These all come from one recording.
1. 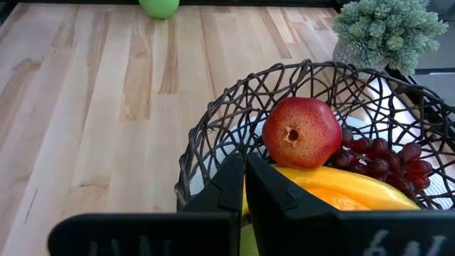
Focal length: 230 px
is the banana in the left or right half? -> Right
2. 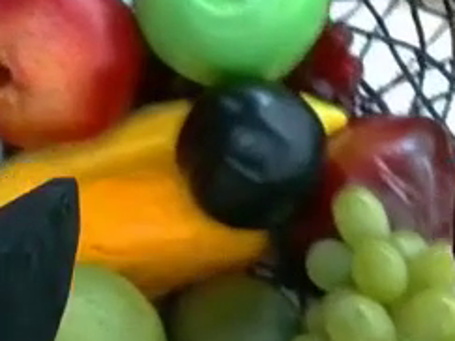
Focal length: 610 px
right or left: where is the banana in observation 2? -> Left
